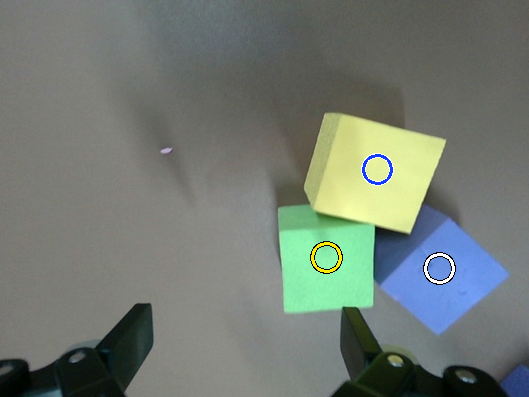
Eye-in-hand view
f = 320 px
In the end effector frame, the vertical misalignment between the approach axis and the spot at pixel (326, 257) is 2.2 cm up.
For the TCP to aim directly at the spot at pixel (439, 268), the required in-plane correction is 12.3 cm right and 1.5 cm up.
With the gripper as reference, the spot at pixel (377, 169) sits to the right.
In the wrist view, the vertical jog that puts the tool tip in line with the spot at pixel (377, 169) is 7.9 cm up.
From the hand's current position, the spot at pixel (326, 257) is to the right.
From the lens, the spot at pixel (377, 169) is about 19.2 cm away.
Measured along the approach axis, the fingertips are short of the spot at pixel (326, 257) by 4.6 cm.
